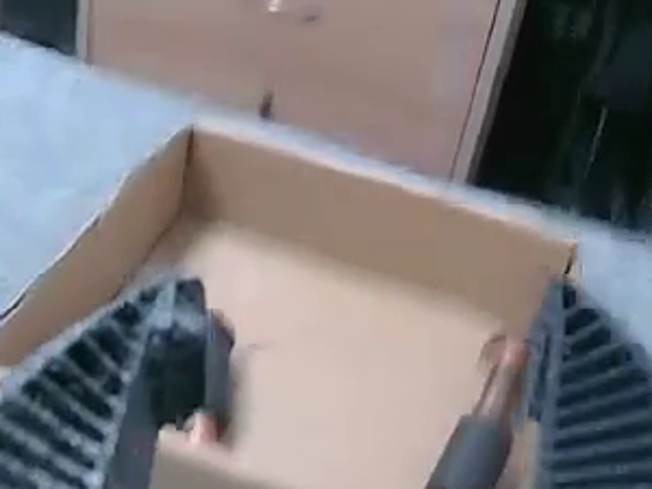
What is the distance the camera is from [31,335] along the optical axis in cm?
29.6

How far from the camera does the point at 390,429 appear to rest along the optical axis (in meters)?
0.318

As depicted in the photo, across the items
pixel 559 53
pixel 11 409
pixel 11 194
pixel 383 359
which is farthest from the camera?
pixel 559 53

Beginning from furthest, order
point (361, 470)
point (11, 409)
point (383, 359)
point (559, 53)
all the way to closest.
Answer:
point (559, 53) > point (383, 359) > point (361, 470) > point (11, 409)

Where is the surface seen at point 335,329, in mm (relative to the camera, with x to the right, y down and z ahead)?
(3, 30, 352)

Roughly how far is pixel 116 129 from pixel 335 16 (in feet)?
2.634

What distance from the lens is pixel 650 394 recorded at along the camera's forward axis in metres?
0.105

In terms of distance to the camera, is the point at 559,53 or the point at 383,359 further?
the point at 559,53

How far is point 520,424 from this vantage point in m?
0.317

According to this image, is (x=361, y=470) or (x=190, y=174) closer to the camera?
(x=361, y=470)

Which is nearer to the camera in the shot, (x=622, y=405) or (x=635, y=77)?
(x=622, y=405)

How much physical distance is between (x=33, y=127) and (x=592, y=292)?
24.4 centimetres

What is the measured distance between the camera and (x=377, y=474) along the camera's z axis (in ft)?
0.993

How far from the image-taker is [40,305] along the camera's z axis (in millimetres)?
297

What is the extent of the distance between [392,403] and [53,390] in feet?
0.769

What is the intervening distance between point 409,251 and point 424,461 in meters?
0.089

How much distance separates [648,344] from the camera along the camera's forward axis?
367 millimetres

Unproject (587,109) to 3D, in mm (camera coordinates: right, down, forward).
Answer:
(412, -213, 1559)

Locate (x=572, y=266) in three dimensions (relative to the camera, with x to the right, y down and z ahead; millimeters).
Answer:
(87, 7, 354)

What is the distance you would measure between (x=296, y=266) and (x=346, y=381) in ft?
0.197

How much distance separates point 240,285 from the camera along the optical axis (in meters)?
0.364

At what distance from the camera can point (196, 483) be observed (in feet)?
0.866
